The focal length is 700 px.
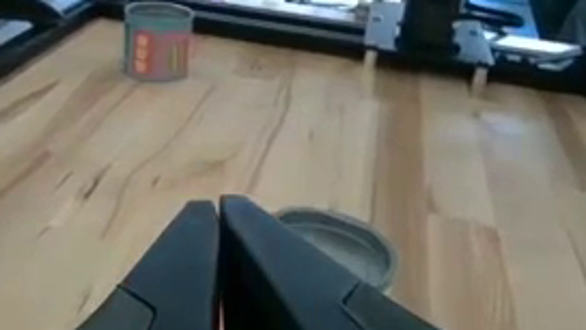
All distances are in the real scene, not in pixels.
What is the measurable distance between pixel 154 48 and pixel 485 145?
29.1cm

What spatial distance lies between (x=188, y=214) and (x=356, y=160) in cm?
45.5

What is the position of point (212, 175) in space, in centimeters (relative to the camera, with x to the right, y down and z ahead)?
(-5.8, 0.7, 49.3)

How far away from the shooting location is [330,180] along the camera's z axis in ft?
1.692

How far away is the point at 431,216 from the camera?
0.493 metres

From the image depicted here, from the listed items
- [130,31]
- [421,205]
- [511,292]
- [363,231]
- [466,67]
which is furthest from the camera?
[466,67]

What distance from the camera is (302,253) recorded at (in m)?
0.087

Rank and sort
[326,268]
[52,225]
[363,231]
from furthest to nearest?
1. [52,225]
2. [363,231]
3. [326,268]

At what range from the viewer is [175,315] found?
68 millimetres

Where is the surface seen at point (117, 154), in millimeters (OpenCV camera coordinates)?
(-127, -7, 496)

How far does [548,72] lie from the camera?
2.463 ft

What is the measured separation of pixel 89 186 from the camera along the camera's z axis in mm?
453

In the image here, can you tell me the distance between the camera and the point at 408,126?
0.626 m

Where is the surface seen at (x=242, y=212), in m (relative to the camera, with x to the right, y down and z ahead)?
(-0.007, 0.007, 0.100)

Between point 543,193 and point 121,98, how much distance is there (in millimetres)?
334

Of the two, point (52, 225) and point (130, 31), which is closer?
point (52, 225)

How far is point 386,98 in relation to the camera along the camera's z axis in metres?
0.677

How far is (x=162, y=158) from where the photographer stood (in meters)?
0.504

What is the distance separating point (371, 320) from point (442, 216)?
433 mm

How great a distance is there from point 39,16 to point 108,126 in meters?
0.208

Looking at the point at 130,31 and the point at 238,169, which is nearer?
the point at 238,169

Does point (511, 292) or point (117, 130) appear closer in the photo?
point (511, 292)

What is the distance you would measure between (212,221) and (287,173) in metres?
0.418
